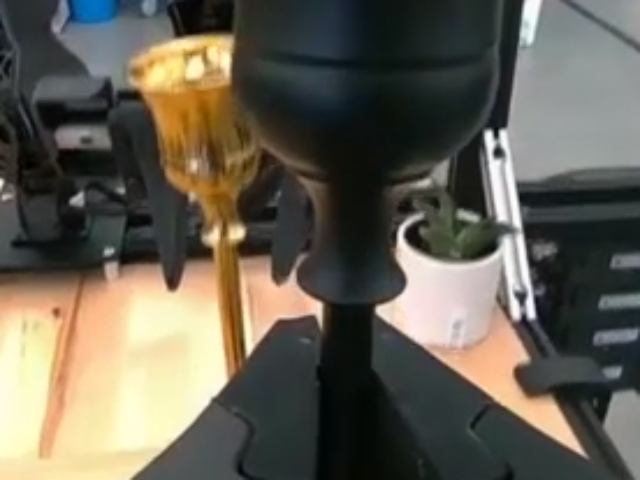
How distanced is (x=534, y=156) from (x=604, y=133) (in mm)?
370

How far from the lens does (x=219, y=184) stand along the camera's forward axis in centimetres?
17.2

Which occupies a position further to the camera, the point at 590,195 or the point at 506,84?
the point at 590,195

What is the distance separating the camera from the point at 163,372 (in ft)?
1.727

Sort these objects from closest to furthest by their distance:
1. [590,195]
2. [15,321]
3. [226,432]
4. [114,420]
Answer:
[226,432] → [114,420] → [15,321] → [590,195]

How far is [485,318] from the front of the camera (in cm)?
55.9

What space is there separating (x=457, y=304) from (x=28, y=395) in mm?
305

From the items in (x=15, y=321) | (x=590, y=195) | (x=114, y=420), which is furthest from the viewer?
(x=590, y=195)

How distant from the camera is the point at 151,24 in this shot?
155.51 inches

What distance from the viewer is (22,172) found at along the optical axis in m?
0.588

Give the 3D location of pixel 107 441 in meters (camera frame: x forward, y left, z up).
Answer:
(0.470, 0.135, -0.128)

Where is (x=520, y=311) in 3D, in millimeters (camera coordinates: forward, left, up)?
(590, -152, -55)

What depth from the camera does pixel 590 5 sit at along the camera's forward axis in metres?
4.340

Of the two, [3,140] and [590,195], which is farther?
[590,195]

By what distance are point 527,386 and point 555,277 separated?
212 millimetres

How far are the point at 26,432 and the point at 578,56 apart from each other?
3.577 metres

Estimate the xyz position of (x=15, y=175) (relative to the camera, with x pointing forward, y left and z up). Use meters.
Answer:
(0.586, 0.246, 0.052)

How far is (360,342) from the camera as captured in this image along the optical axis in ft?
0.283

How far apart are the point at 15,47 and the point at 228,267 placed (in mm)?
439

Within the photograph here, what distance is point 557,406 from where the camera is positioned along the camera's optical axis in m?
0.510

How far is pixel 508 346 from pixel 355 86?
0.517 m

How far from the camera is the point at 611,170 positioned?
2.479 feet
